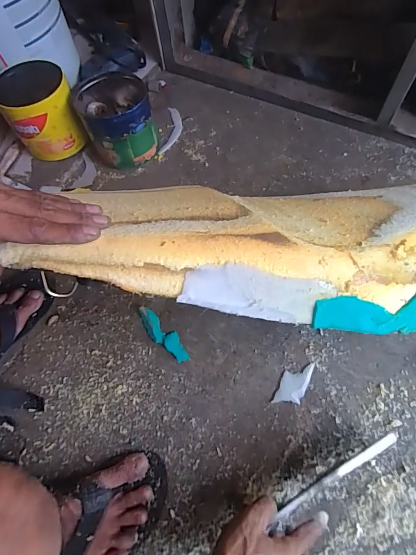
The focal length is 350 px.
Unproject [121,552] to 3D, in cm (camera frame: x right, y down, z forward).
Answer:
(-11.3, 35.3, 53.0)

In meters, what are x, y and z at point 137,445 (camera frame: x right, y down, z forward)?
(-0.109, 0.251, 0.596)

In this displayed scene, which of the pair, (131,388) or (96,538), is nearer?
(96,538)

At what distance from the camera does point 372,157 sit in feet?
2.529

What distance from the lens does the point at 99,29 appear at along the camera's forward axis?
2.958 feet

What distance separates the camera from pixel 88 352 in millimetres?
652

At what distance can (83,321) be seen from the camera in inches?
26.47

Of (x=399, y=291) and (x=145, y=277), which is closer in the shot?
(x=145, y=277)

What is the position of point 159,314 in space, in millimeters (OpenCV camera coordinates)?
(-88, 58, 675)

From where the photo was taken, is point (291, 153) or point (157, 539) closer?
point (157, 539)

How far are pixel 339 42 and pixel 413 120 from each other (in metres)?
0.249

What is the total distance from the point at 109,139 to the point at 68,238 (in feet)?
1.608

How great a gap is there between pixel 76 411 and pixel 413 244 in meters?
0.566

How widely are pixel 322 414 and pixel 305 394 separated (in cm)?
3.7

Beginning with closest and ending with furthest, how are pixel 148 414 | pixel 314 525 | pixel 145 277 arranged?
1. pixel 145 277
2. pixel 314 525
3. pixel 148 414

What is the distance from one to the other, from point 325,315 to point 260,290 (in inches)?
3.05

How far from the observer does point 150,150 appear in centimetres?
77.9

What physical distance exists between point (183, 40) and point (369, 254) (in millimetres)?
813

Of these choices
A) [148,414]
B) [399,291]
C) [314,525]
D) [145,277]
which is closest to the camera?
[145,277]

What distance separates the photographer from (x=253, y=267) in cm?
34.0

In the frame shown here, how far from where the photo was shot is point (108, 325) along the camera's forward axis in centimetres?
66.8

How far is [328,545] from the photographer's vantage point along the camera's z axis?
0.541 meters

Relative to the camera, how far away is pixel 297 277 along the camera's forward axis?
351mm
